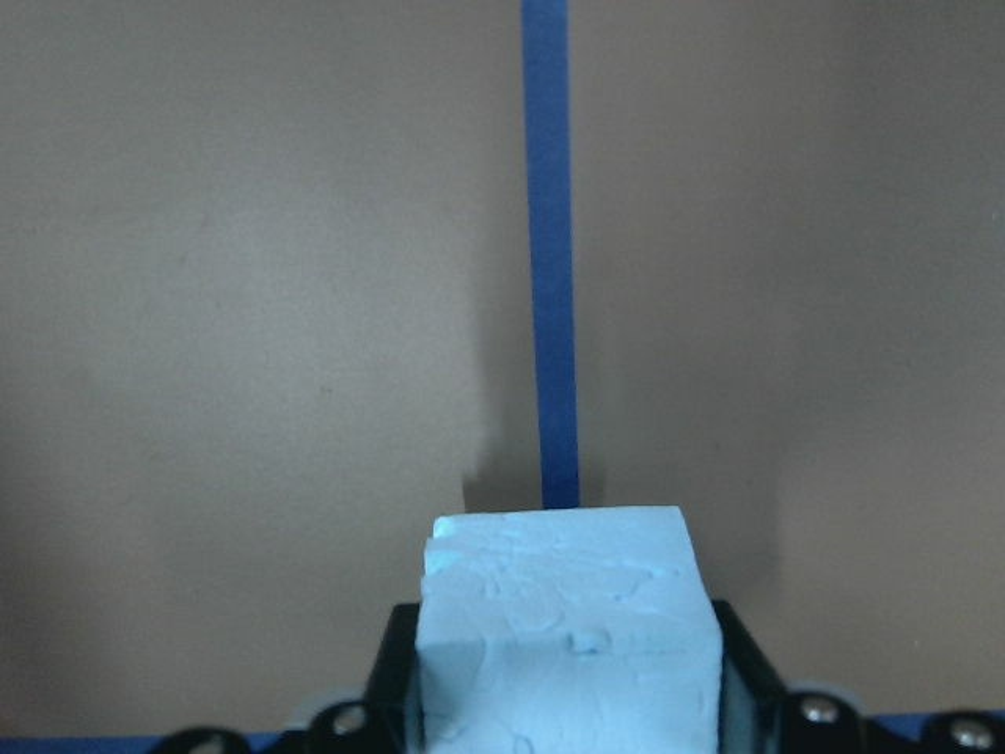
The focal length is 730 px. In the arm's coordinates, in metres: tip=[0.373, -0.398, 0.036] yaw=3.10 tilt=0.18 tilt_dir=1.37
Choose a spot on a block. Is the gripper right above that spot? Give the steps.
Block: pixel (570, 640)
Where the gripper would land: (559, 640)
Error right in the picture: about 0.000 m
Error up in the picture: about 0.013 m
Picture right, in the arm's axes = (cos(yaw), sin(yaw)) = (cos(3.10), sin(3.10)) = (-0.999, 0.042)
Picture up, in the arm's axes = (-sin(yaw), cos(yaw)) = (-0.042, -0.999)
Move = error right * picture right + error up * picture up = 0.000 * (-0.999, 0.042) + 0.013 * (-0.042, -0.999) = (-0.001, -0.013) m
New position = tip + move = (0.373, -0.398) + (-0.001, -0.013) = (0.372, -0.411) m
Distance to move = sqrt((-0.001)^2 + (-0.013)^2) = 0.013 m
Lined up (within 0.02 m)? 0.013 < 0.02, so yes
